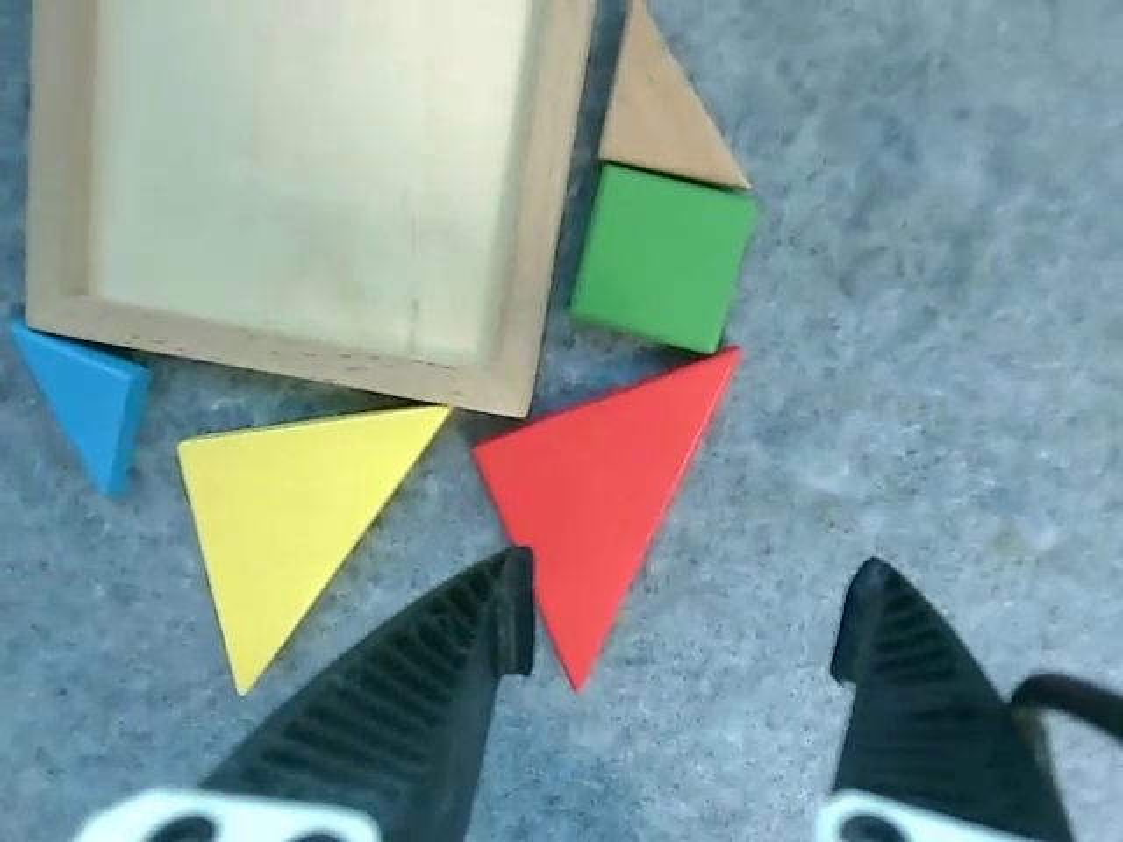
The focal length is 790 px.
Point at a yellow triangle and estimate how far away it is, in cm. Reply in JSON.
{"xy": [288, 502], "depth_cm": 19.3}
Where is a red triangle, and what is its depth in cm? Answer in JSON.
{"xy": [597, 483], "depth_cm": 18.9}
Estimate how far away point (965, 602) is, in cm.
20.0
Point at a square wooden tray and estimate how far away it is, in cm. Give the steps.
Position in the image: (543, 211)
Edge pixels: (29, 195), (562, 209)
Apparent size = sqrt((562 - 29)**2 + (209 - 195)**2) = 533 px
Actual size ~ 12.2 cm
Depth = focal length * actual size / apparent size = 790 * 12.2 / 533 = 18.1 cm
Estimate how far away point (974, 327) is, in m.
0.187
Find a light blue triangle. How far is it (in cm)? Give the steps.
Position in the image: (90, 395)
Edge pixels: (55, 413), (142, 365)
Apparent size = sqrt((142 - 55)**2 + (413 - 365)**2) = 99 px
Actual size ~ 2.4 cm
Depth = focal length * actual size / apparent size = 790 * 2.4 / 99 = 19.2 cm
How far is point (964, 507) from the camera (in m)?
0.196
